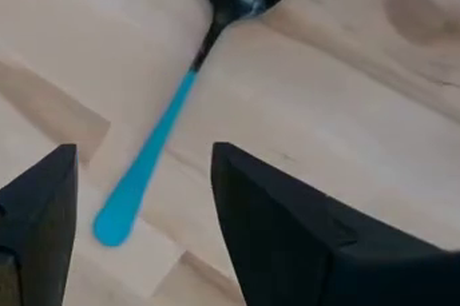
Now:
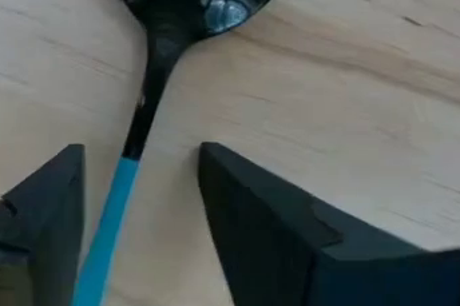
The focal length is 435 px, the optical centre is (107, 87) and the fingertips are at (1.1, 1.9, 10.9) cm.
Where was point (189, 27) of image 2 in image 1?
[235, 11]
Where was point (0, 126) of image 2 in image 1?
[128, 48]
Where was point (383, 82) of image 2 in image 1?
[330, 55]
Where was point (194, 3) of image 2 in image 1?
out of view
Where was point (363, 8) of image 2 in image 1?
[324, 15]
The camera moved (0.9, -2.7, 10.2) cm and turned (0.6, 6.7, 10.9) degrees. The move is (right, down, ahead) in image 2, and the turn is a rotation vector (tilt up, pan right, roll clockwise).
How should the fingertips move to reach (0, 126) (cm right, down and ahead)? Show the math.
In image 1: (128, 48)
Lens distortion: small
Corrected for the turn = (128, 48) rotated by (-0.6, -6.7, -10.9) degrees = (70, 54)
Shift in y = 54 - 126 = -72 px
Pixels from centre = 54 - 87 = -33 px
Depth = (focal length · move down - pixels from centre · move ahead) / shift = (435 · (-2.7) - (-33) · 10.2) / (-72) = (-1174.5 - (-336.6)) / (-72) = -837.9 / (-72) = 11.6 cm
Right of the camera = (x - centre x) · depth / focal length = (0 - 107) · 11.6 / 435 = -2.9 cm
Down from the camera = (y - centre y) · depth / focal length = (126 - 87) · 11.6 / 435 = 1.0 cm
Offset = (right, down, depth) - fingertips = (-2.9, 1.0, 11.6) - (1.1, 1.9, 10.9) = (-4.0, -0.9, 0.7) cm
Between the fingers? maybe
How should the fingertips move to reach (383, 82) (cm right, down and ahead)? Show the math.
In image 1: (330, 55)
Lens distortion: small
Corrected for the turn = (330, 55) rotated by (-0.6, -6.7, -10.9) degrees = (260, 26)
Shift in x = 260 - 383 = -123 px
Pixels from centre = 260 - 107 = 153 px
Depth = (focal length · move right - pixels from centre · move ahead) / shift = (435 · 0.9 - 153 · 10.2) / (-123) = (391.5 - 1560.6) / (-123) = -1169.1 / (-123) = 9.5 cm
Right of the camera = (x - centre x) · depth / focal length = (383 - 107) · 9.5 / 435 = 6.0 cm
Down from the camera = (y - centre y) · depth / focal length = (82 - 87) · 9.5 / 435 = -0.1 cm
Offset = (right, down, depth) - fingertips = (6.0, -0.1, 9.5) - (1.1, 1.9, 10.9) = (4.9, -2.0, -1.4) cm
Between the fingers? no
